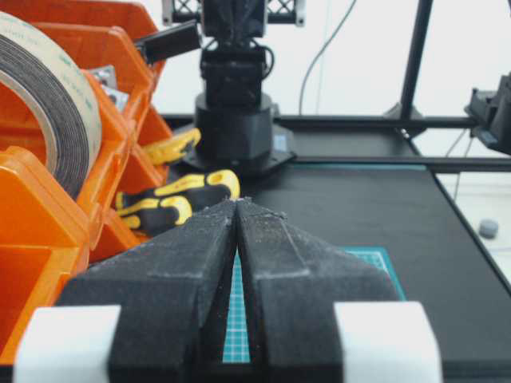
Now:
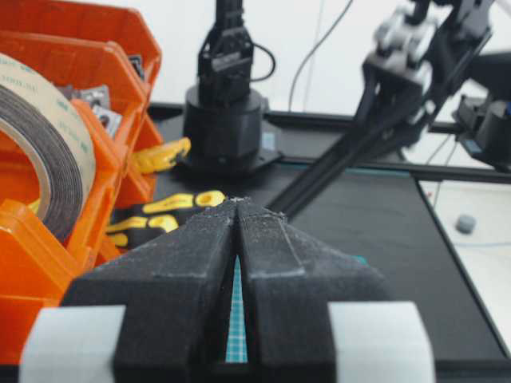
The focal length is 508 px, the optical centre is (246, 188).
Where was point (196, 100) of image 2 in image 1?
[204, 104]
